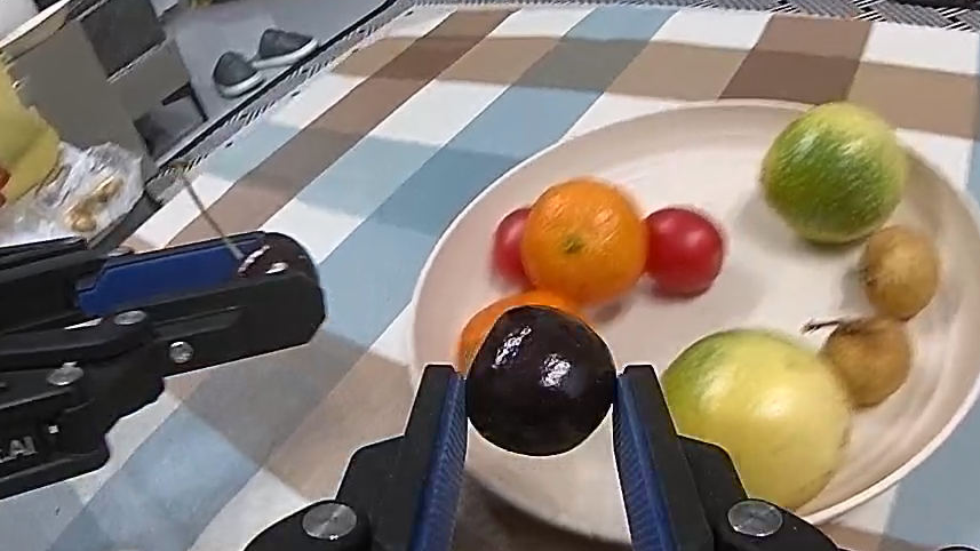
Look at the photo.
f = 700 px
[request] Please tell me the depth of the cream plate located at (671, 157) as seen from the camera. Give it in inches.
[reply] 14.7 inches
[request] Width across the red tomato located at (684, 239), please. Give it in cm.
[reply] 3.2 centimetres
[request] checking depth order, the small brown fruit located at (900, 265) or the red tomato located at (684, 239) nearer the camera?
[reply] The small brown fruit
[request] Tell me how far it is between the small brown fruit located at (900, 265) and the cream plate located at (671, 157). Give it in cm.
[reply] 15.2 centimetres
